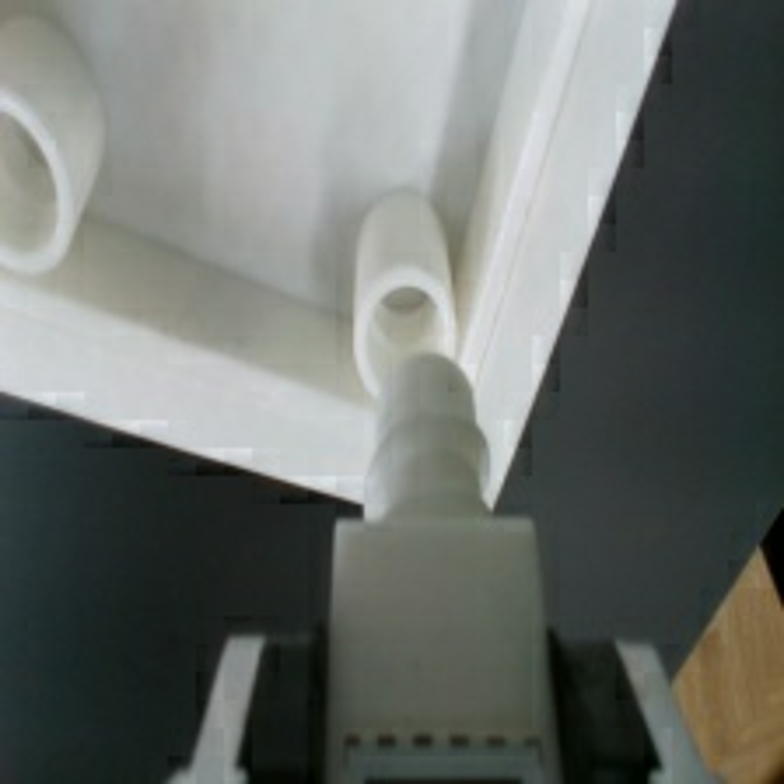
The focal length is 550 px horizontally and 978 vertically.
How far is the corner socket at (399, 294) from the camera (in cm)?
16.8
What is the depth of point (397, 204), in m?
0.182
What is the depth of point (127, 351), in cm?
17.4
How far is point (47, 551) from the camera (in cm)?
24.5
